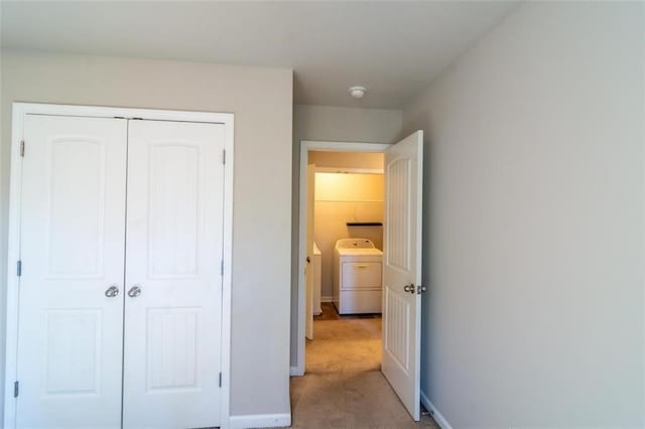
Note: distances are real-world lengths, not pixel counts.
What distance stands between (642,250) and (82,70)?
2837mm

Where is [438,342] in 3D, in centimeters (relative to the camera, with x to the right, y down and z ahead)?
(81, 89, 221)

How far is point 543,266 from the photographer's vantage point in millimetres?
1325

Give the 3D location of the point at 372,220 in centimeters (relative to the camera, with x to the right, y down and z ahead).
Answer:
(84, 9, 537)

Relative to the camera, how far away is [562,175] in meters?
1.23

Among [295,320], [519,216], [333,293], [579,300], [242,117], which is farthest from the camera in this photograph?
[333,293]

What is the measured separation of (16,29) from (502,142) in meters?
2.62

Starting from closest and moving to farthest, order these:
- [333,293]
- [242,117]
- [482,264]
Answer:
1. [482,264]
2. [242,117]
3. [333,293]

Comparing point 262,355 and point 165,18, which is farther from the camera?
point 262,355

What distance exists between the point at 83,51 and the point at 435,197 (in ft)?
8.00

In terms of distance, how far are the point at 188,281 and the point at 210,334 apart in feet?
1.23

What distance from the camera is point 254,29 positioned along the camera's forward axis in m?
1.69

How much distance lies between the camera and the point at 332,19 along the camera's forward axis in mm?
1583

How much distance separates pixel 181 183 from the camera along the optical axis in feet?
6.77

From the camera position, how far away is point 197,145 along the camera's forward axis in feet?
6.81

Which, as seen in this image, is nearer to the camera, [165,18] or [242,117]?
[165,18]

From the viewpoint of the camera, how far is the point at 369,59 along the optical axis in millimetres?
1998

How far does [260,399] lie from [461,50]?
2506mm

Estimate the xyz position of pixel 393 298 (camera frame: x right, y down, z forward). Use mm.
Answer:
(582, 690, 2613)

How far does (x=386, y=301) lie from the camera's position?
277 centimetres

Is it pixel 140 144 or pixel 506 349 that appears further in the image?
pixel 140 144

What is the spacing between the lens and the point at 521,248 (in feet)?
4.75

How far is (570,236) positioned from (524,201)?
0.27 meters
